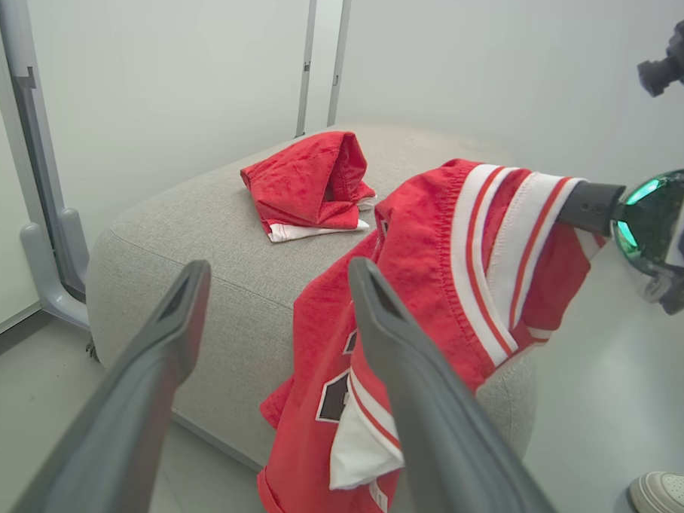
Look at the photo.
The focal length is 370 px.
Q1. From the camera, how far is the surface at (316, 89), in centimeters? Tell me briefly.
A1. The surface at (316, 89) appears at a camera distance of 142.5 cm.

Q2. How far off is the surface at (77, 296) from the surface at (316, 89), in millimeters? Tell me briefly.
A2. The distance from the surface at (316, 89) to the surface at (77, 296) is 1131 mm.

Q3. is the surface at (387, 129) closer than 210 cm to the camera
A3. yep

